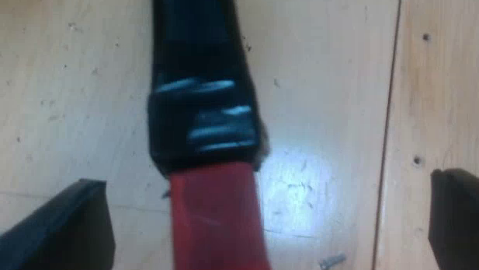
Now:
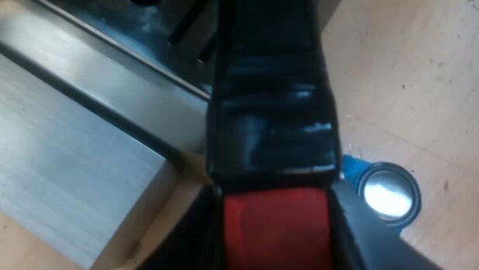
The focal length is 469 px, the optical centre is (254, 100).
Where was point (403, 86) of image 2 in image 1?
[18, 139]
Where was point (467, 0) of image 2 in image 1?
[68, 25]
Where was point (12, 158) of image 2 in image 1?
out of view
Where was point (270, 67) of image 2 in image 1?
moved
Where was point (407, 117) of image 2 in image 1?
[26, 170]
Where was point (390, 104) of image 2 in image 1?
[7, 163]
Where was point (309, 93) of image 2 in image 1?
moved
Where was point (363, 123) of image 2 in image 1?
out of view
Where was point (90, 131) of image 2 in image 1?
out of view
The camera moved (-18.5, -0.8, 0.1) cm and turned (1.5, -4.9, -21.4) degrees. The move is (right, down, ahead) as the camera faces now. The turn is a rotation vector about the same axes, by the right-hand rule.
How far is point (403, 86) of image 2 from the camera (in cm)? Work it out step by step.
Match in image 1: (18, 139)
Lens distortion: small
Corrected for the turn = (18, 139) rotated by (-1.5, 4.9, 21.4) degrees = (65, 71)
Shift in x = 65 - 403 = -338 px
Pixels from centre = 65 - 254 = -189 px
Depth = (focal length · move right - pixels from centre · move ahead) / shift = (469 · (-18.5) - (-189) · 0.1) / (-338) = (-8676.5 - (-18.9)) / (-338) = -8657.6 / (-338) = 25.6 cm
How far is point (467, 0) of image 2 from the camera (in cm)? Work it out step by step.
Match in image 1: (68, 25)
Lens distortion: small
Corrected for the turn = (68, 25) rotated by (-1.5, 4.9, 21.4) degrees = (149, -14)
Shift in x = 149 - 467 = -318 px
Pixels from centre = 149 - 254 = -105 px
Depth = (focal length · move right - pixels from centre · move ahead) / shift = (469 · (-18.5) - (-105) · 0.1) / (-318) = (-8676.5 - (-10.5)) / (-318) = -8666 / (-318) = 27.3 cm
